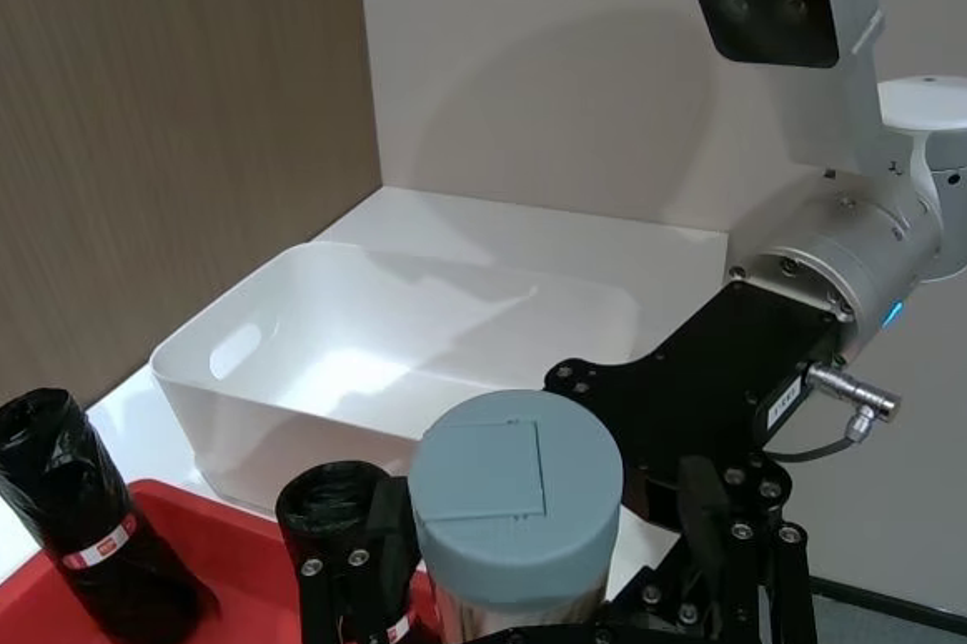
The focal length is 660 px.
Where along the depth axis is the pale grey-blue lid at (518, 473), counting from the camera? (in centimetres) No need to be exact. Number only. 14
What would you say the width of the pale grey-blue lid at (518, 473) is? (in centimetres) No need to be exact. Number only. 4
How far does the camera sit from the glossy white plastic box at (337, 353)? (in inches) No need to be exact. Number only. 23
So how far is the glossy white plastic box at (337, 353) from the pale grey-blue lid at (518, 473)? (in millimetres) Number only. 478
